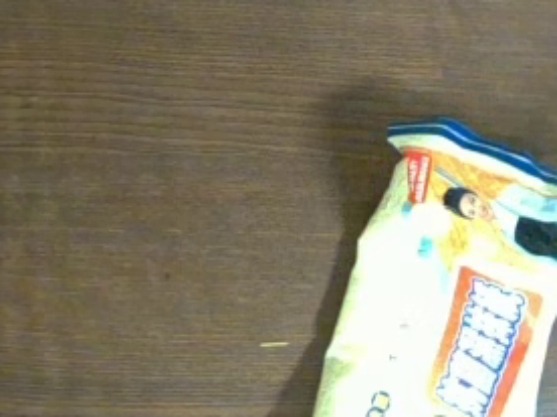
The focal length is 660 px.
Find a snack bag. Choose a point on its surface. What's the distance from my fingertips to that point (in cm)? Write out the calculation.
Where the fingertips would meet: at (234, 406), depth ~ 9.5 cm
Snack bag: at (487, 230), depth ~ 33.8 cm
Ahead = object depth - fingertip depth = 33.8 - 9.5 = 24.3 cm
Right of the fingertips ~ 12.8 cm
Down from the fingertips ~ -0.5 cm
Total distance = sqrt(ahead**2 + right**2 + down**2) = sqrt(24.3**2 + 12.8**2 + (-0.5)**2) = 27.5 cm
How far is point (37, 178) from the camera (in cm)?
37.6
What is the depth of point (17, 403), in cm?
36.3
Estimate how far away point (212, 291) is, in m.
0.375
